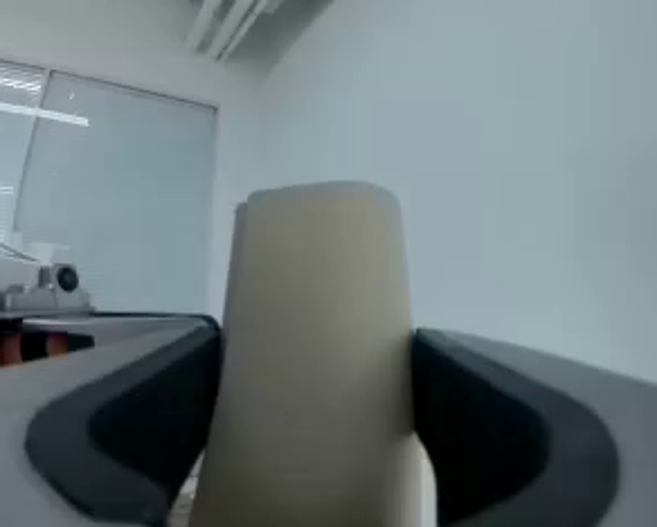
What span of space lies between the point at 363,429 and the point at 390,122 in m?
1.18

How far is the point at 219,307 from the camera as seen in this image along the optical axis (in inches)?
76.95

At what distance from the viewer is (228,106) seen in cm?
196.0

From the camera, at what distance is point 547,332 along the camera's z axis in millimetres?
755

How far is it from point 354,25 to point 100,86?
144.4cm

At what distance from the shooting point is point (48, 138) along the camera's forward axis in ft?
4.57

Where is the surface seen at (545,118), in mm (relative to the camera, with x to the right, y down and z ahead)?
(536, -327, 687)

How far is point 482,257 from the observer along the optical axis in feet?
2.91

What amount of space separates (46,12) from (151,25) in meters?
0.66

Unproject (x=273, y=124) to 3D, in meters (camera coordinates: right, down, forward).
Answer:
(-0.341, -0.819, 1.909)

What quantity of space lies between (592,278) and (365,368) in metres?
0.79

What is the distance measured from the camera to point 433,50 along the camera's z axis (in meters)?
0.93

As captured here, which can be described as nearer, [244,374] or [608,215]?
[244,374]

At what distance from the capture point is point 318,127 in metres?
1.51

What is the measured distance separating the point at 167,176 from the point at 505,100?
172.3 cm

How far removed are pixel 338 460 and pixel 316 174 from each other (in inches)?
59.31

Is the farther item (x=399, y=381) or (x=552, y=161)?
(x=552, y=161)

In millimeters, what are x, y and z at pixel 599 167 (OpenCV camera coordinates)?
(599, -176, 607)

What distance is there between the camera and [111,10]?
1.47 metres

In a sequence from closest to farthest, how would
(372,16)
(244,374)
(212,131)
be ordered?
(244,374) → (372,16) → (212,131)

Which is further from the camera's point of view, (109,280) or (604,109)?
(109,280)

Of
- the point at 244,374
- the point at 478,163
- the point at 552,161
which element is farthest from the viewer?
the point at 478,163

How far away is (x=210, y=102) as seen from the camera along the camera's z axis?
6.163ft
